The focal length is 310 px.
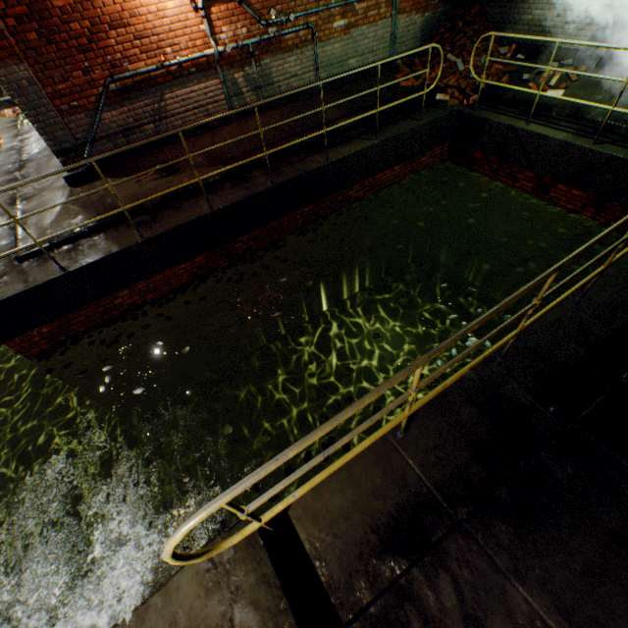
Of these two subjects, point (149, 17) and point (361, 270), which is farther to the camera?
point (361, 270)

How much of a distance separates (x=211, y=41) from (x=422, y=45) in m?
5.70

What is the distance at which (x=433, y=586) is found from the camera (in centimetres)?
206

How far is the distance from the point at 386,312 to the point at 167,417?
267 inches

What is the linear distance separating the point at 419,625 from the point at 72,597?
26.6ft

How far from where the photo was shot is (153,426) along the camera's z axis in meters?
7.93

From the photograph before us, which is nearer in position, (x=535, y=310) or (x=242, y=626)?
(x=242, y=626)

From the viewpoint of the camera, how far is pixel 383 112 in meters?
7.26

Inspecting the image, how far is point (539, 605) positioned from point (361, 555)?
1.09 meters

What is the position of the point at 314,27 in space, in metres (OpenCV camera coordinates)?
(0.01, -6.10, 6.70)

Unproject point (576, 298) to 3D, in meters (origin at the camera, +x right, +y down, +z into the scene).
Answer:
(2.83, -0.16, 3.38)

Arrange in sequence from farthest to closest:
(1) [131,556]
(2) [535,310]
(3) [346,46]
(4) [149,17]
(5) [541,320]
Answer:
1. (2) [535,310]
2. (3) [346,46]
3. (1) [131,556]
4. (4) [149,17]
5. (5) [541,320]

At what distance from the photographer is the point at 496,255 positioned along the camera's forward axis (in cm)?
823

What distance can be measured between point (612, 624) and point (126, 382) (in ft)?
25.8

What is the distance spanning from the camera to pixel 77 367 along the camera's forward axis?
240 inches

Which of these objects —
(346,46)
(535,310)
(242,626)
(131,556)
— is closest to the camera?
(242,626)

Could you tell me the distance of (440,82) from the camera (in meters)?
7.88

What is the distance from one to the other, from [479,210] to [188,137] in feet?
23.2

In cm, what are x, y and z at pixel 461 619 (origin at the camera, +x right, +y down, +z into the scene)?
(91, 189, 194)

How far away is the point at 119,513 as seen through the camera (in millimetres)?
7211

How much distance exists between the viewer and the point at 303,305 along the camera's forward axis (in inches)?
343

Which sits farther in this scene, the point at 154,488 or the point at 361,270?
the point at 361,270

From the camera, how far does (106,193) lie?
5977 millimetres
